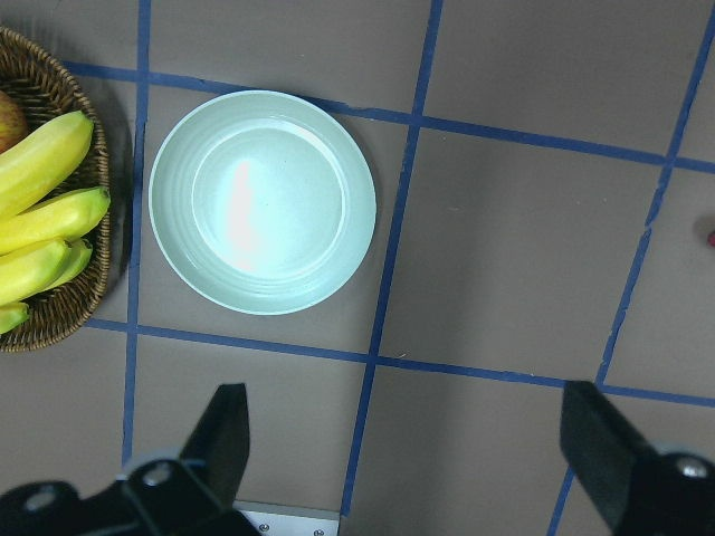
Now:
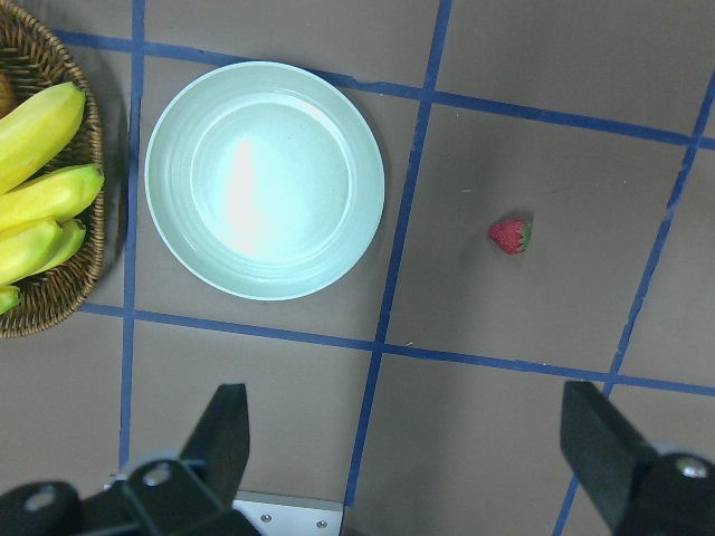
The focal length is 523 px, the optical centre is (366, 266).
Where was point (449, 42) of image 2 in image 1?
[435, 71]
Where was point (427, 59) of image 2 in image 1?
[415, 86]
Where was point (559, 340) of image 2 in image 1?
[545, 351]
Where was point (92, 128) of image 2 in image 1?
[99, 154]
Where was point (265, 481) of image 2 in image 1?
[263, 491]
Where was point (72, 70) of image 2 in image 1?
[81, 100]
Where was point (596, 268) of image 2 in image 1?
[579, 282]
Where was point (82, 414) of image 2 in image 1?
[86, 426]
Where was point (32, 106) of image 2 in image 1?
[44, 133]
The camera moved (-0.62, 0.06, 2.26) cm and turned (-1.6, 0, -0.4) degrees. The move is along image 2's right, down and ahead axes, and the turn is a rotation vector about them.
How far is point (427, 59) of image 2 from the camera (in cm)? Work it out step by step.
Match in image 1: (415, 86)
Lens distortion: small
With the camera's turn undone = (415, 86) rotated by (1.6, 0, 0.4) degrees = (417, 70)
Disparity in y = 70 − 59 = 11 px
Pixels from centre = 70 − 266 = -196 px
Depth = (focal length × move down − pixels from centre × move ahead) / disparity = (523 × 0.06 − (-196) × 2.26) / 11 = (31.38 − (-442.96)) / 11 = 474.34 / 11 = 43.1 cm
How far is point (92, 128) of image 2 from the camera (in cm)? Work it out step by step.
Match in image 1: (99, 154)
Lens distortion: small
With the camera's turn undone = (99, 154) rotated by (1.6, 0, 0.4) degrees = (98, 137)
Disparity in y = 137 − 128 = 9 px, too small to triangulate
Depth ≈ 40.1 cm
